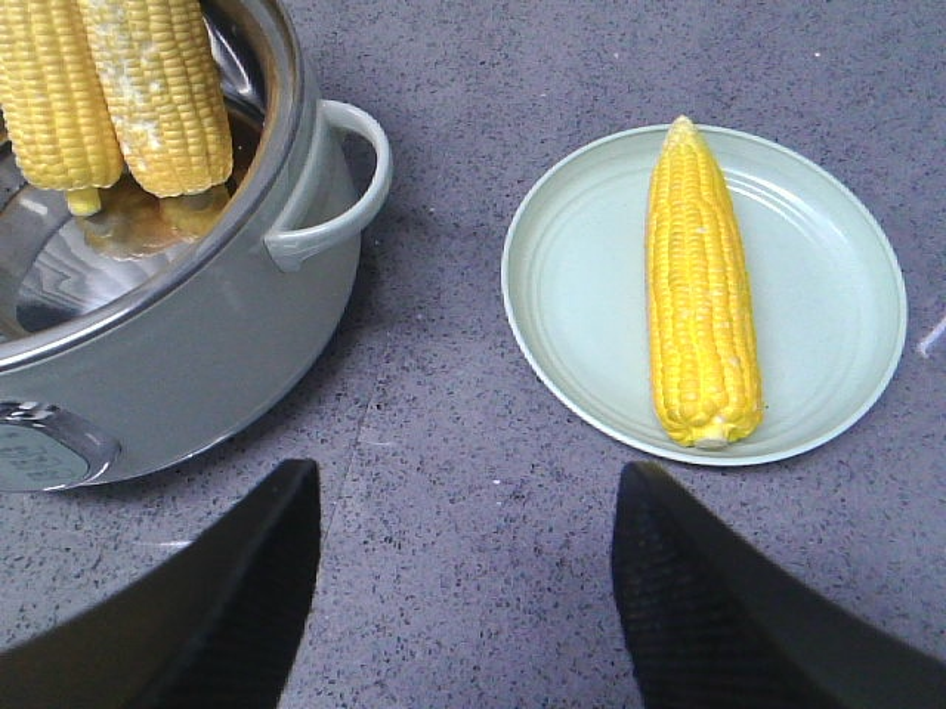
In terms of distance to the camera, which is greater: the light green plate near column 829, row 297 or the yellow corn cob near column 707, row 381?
The light green plate is farther.
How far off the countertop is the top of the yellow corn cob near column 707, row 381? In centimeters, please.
It reaches 5.5 cm.
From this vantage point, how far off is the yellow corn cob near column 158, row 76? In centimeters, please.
Its depth is about 32.1 cm.
